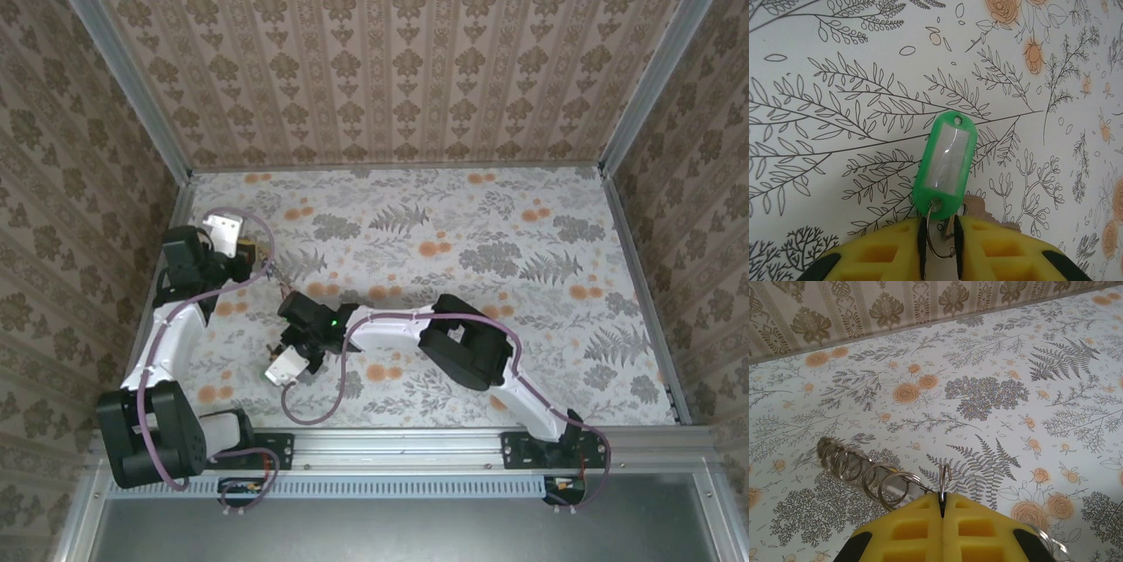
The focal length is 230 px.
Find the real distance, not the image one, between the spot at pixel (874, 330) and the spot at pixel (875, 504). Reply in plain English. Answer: Just about 35.4 cm.
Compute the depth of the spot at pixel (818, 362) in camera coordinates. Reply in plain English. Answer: Roughly 39.6 cm from the viewpoint.
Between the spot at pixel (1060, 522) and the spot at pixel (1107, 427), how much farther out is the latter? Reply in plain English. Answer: Close to 7.0 cm.
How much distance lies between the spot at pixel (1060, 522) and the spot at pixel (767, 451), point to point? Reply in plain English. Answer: About 37.5 cm.
